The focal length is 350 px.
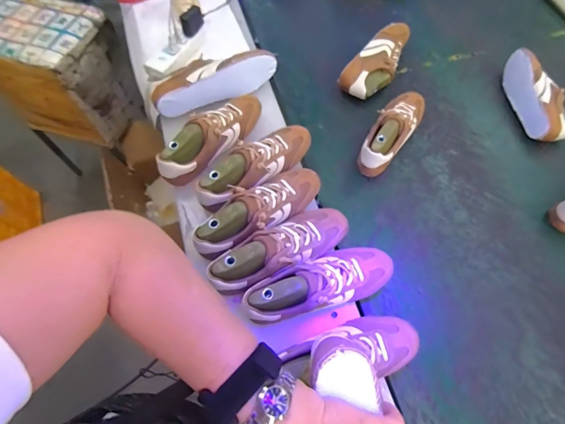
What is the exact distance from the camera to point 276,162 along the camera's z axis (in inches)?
24.33

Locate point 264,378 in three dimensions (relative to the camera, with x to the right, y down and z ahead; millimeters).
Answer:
(-12, 123, 263)

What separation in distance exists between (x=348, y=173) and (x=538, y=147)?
1.436 feet

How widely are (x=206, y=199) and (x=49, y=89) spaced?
71.4 centimetres

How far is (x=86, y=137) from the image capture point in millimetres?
1271

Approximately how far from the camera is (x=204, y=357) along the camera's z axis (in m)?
0.267

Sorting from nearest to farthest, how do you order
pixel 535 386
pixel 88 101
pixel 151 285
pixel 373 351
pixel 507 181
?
pixel 151 285 → pixel 373 351 → pixel 535 386 → pixel 507 181 → pixel 88 101

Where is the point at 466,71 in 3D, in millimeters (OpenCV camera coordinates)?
(460, -351, 829)

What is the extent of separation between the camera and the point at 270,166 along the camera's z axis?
0.611 m

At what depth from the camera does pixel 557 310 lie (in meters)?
0.569

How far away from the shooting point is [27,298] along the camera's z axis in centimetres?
21.8

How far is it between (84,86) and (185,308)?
1032 millimetres

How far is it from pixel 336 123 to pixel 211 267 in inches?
17.74

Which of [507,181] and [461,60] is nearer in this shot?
[507,181]

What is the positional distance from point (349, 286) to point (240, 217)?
0.642ft

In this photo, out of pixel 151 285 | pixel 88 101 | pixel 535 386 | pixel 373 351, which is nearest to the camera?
pixel 151 285

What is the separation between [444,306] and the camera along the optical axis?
0.591 metres

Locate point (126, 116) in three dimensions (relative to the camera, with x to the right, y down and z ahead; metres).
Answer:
(-0.552, -0.343, 1.274)

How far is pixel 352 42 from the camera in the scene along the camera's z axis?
87.1 cm

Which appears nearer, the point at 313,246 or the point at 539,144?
the point at 313,246

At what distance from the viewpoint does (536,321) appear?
57.0 cm

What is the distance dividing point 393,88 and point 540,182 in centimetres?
38.4

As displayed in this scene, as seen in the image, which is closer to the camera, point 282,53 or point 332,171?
point 332,171
